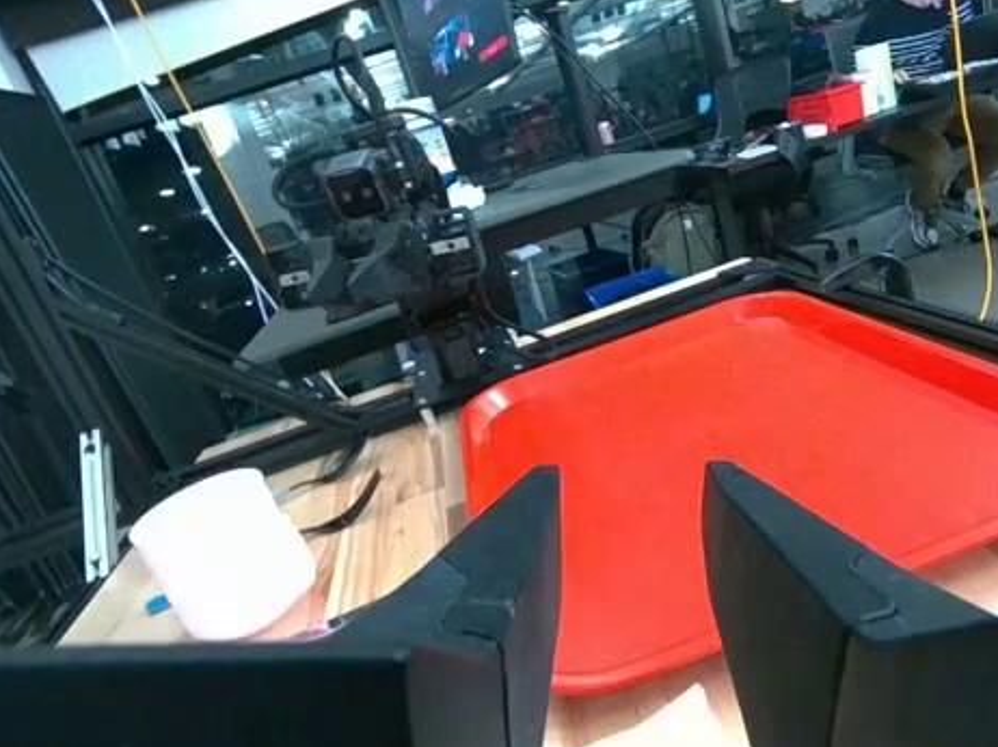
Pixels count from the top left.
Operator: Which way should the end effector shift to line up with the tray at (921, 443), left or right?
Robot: right
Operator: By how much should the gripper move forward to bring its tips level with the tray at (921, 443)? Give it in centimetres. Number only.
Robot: 28.8
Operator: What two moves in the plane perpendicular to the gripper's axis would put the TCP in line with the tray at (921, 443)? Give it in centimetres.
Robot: right by 20.7, down by 13.4
